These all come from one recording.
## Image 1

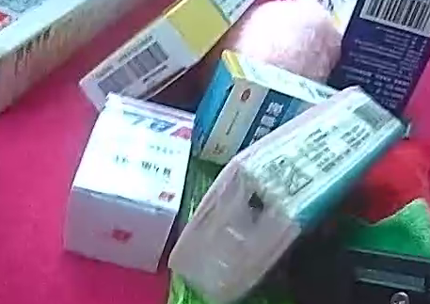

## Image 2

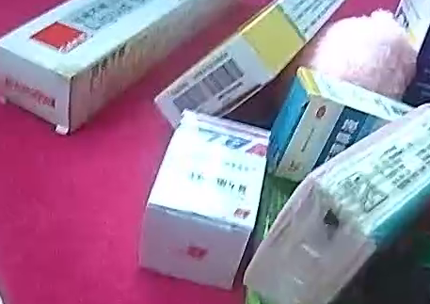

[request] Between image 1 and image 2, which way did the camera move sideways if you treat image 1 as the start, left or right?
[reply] Left
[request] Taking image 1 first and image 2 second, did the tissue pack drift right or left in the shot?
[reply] Right
